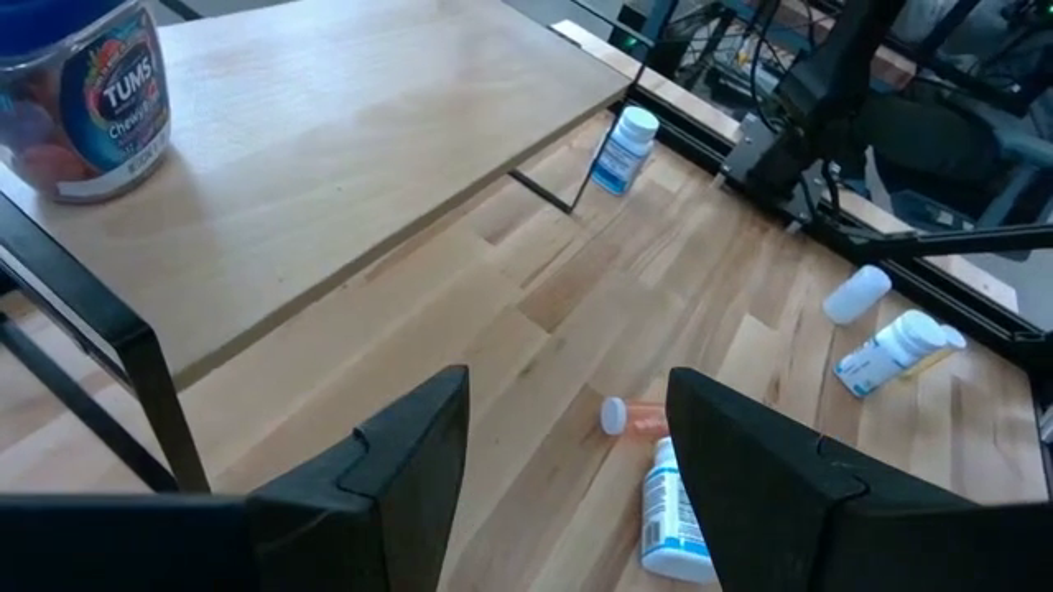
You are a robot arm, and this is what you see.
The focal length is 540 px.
Q: Which is nearer to bumping into the top border of the picture: the white-capped medicine bottle located at [630, 145] or the white cap located at [612, 410]?
A: the white-capped medicine bottle
Q: Would the white-capped medicine bottle located at [630, 145] have a bigger row number than the white cap located at [612, 410] in an image array where row 0 is the top?
A: no
